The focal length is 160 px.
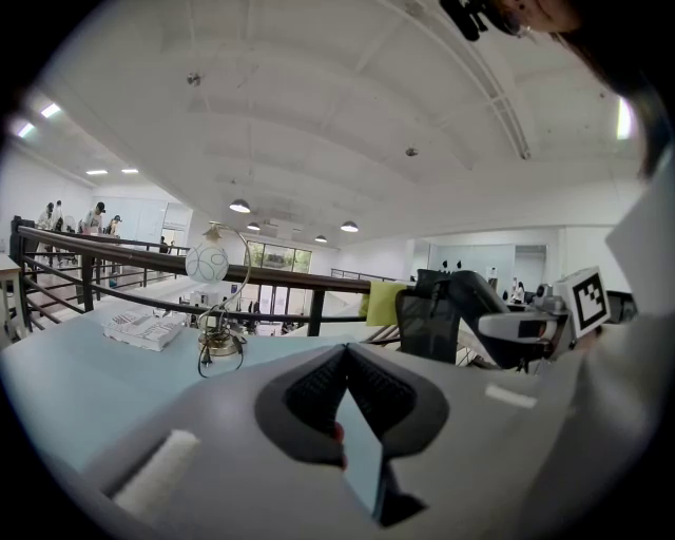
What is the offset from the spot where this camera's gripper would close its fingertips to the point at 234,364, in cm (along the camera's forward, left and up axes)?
(25.1, 31.0, -22.5)

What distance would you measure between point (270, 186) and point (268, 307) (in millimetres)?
4971

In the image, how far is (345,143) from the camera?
9.151ft

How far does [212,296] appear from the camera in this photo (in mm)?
4960

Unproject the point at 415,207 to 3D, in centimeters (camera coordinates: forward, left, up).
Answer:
(378.1, -192.4, 155.2)

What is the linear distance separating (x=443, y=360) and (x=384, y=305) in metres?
0.521

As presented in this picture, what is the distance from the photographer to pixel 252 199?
4707mm

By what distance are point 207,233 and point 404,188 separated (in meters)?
4.600

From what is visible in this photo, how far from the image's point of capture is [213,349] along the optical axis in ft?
1.220

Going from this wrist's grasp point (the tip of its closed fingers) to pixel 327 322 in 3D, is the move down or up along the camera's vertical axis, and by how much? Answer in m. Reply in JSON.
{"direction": "down", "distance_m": 0.249}

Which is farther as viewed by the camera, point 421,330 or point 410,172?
point 410,172

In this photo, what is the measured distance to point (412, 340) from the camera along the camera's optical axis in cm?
80.7

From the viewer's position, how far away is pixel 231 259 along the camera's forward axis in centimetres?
550.9

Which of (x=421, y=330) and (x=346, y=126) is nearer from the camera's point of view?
(x=421, y=330)

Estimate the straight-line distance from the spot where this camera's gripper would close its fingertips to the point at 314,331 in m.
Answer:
0.759

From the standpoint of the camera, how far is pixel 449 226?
9.594ft

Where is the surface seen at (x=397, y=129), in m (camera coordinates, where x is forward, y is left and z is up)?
(2.183, -0.981, 2.414)

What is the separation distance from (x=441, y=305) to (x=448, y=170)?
137.59 inches

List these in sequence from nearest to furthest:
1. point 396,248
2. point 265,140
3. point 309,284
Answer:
1. point 309,284
2. point 265,140
3. point 396,248

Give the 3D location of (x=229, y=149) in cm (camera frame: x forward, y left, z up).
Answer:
(271.3, 256.6, 271.2)

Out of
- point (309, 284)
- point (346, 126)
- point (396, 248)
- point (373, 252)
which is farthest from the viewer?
point (373, 252)

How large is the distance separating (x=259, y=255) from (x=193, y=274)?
671.4 cm

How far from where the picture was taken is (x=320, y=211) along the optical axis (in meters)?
5.533

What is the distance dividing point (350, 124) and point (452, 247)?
461.1 cm

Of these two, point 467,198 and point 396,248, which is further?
point 396,248

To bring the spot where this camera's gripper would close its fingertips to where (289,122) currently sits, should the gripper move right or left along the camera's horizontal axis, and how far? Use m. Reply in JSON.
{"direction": "left", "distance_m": 0.978}

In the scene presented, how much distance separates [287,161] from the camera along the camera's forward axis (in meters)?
3.327
